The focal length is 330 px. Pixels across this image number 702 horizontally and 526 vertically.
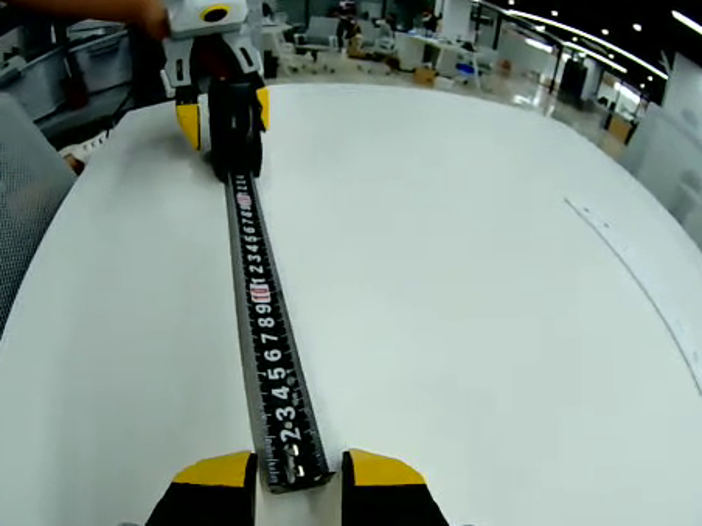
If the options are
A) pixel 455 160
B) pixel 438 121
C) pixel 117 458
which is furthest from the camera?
pixel 438 121

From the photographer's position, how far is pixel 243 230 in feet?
0.697

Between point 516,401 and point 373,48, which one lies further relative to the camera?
point 373,48

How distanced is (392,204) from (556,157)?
384mm

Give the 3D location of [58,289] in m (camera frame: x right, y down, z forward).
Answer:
(-0.200, 0.014, 0.161)

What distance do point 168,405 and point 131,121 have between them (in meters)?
0.493

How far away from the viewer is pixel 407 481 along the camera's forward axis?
7.8 cm

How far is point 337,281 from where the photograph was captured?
19.7cm

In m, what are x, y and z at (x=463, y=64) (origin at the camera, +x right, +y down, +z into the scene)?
(1.747, -2.897, 4.000)

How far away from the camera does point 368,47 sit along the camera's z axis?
4.330 m

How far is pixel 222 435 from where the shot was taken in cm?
12.1

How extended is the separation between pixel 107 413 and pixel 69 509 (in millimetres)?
56

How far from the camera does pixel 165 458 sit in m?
0.107

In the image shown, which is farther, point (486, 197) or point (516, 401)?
point (486, 197)

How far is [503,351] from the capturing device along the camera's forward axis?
0.173m

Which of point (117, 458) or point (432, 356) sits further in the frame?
point (432, 356)

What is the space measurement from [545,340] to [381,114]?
391mm

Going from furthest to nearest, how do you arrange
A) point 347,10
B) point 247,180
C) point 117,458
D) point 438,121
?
point 347,10 → point 438,121 → point 247,180 → point 117,458

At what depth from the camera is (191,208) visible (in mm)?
243

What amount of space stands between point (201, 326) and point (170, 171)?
0.697 ft

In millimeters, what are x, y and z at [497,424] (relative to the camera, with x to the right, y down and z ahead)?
(77, 78, 141)

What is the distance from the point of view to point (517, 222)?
0.892 feet

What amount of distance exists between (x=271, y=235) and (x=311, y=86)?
477 mm
